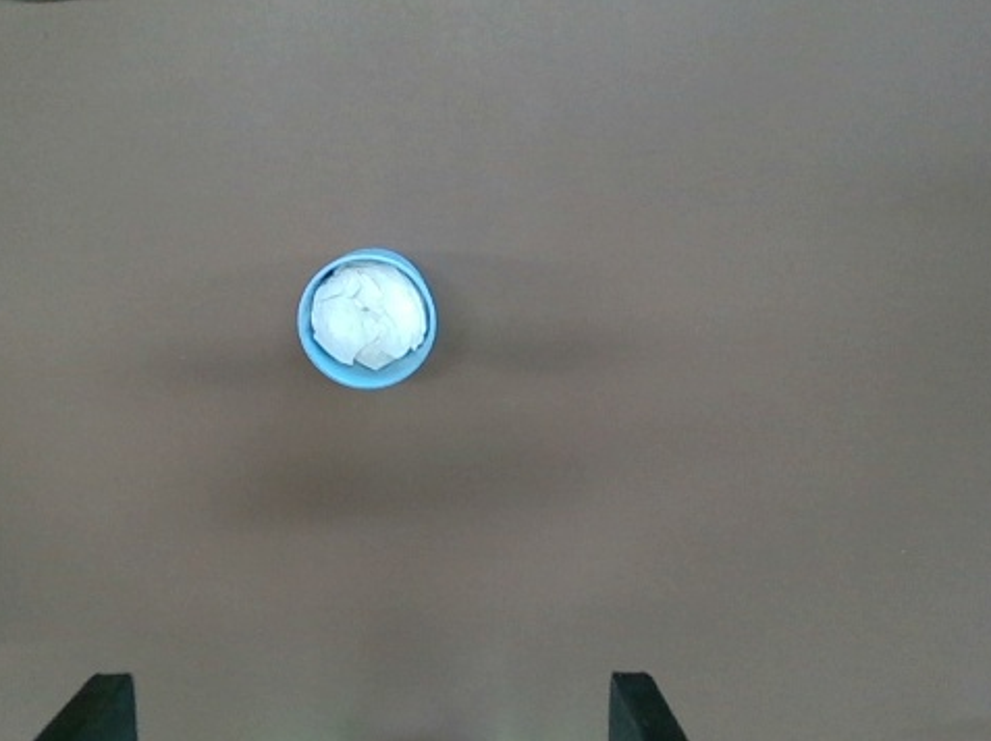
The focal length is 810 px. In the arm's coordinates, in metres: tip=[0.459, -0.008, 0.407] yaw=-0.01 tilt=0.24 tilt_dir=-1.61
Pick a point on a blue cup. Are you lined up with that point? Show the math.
Blue cup: at (352, 376)
Spot straight below the gripper: (411, 311)
Error right in the picture ≈ -0.036 m
Error up in the picture ≈ -0.035 m
Picture right, in the arm's axes = (cos(yaw), sin(yaw)) = (cos(-0.01), sin(-0.01)) = (1.000, -0.010)
Picture up, in the arm's axes = (-sin(yaw), cos(yaw)) = (0.010, 1.000)
Move = error right × picture right + error up × picture up = -0.036 × (1.000, -0.010) + (-0.035) × (0.010, 1.000) = (-0.036, -0.035) m
Goal = tip + move = (0.459, -0.008) + (-0.036, -0.035) = (0.423, -0.043) m
Length of the move = √((-0.036)² + (-0.035)²) = 0.050 m
Lined up (within 0.02 m)? 0.050 ≥ 0.02, so no
